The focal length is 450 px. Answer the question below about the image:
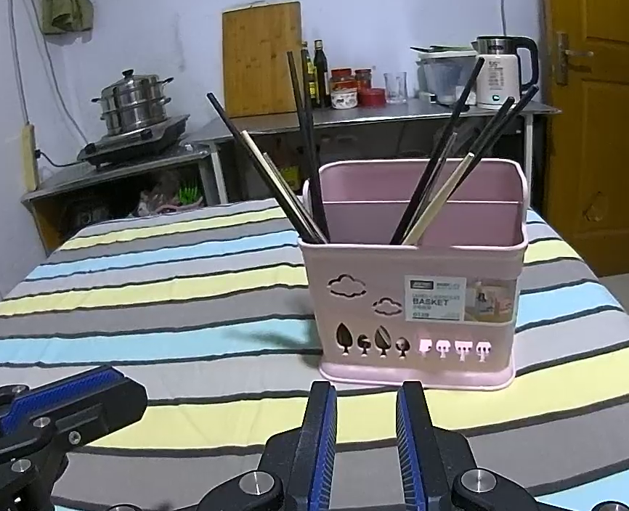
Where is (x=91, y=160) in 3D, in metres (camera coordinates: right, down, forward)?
(-0.766, -0.330, 1.368)

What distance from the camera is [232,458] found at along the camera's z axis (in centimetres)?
26.5

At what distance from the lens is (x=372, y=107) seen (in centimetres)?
148.6

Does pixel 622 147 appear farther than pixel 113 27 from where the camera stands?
No

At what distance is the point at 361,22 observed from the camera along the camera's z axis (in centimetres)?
154.9

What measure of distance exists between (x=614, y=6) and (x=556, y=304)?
1468mm

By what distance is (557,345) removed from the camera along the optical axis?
30.6cm

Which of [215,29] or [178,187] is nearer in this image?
[178,187]

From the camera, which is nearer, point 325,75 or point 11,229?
point 11,229

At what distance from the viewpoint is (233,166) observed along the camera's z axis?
1.548 m

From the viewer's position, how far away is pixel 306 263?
29.3 cm

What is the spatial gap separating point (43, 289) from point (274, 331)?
0.387 meters

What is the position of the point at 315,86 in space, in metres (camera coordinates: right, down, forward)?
(-0.006, -0.646, 1.621)

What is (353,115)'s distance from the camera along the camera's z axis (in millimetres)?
1365

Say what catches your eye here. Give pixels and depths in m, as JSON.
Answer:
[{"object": "kettle", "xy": [504, 70], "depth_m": 1.185}, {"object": "steamer pot", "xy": [134, 102], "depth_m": 1.391}, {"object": "open wooden door", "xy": [606, 37], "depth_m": 1.184}, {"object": "steel counter", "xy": [366, 117], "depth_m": 1.289}]

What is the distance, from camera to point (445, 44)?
1.569 meters

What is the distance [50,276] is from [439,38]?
1577mm

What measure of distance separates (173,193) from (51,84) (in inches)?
30.93
